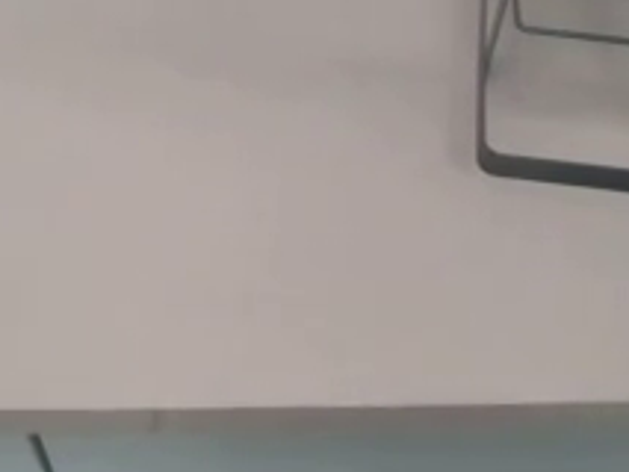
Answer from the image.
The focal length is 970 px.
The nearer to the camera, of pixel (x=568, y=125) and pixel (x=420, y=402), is pixel (x=420, y=402).
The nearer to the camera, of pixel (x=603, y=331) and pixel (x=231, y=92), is pixel (x=603, y=331).
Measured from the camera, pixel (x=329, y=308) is 13.5 inches away.
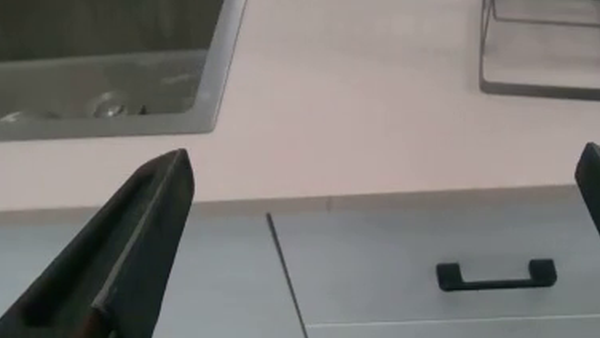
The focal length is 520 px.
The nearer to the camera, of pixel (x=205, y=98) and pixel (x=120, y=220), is pixel (x=120, y=220).
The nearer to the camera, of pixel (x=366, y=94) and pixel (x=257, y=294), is pixel (x=366, y=94).
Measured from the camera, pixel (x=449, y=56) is 17.8 inches away.
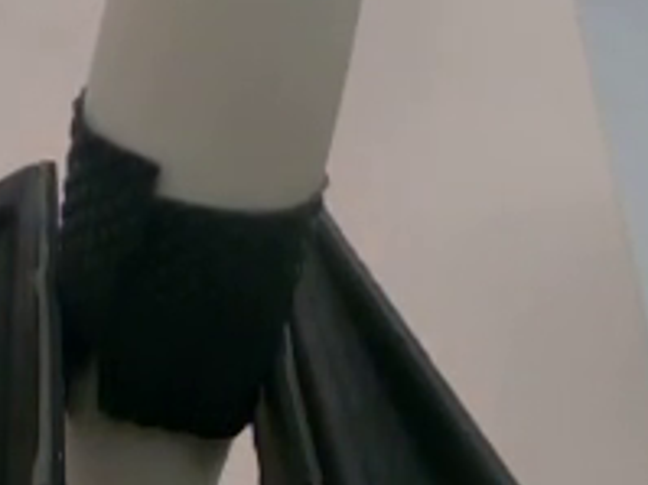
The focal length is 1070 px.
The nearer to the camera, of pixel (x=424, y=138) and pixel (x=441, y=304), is pixel (x=441, y=304).
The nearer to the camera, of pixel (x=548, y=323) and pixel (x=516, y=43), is pixel (x=548, y=323).
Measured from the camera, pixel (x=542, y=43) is 30.6 inches away.
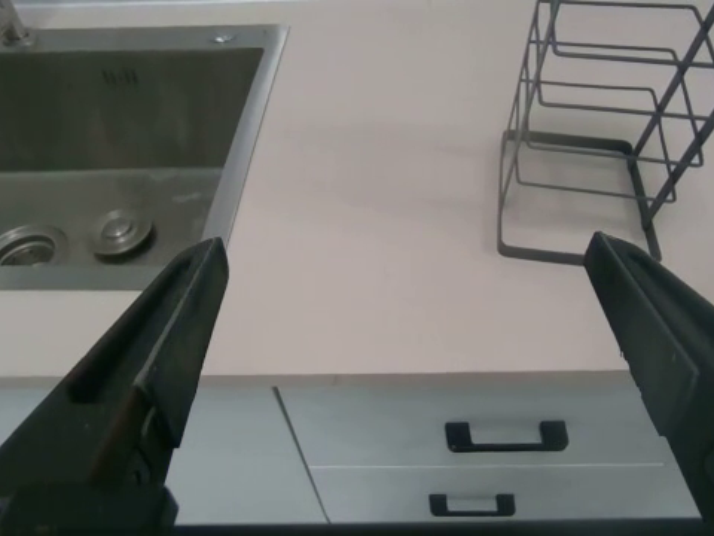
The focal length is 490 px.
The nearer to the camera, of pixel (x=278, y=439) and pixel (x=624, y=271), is pixel (x=624, y=271).
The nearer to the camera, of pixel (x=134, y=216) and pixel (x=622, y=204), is pixel (x=622, y=204).
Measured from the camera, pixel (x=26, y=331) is 13.6 inches away.
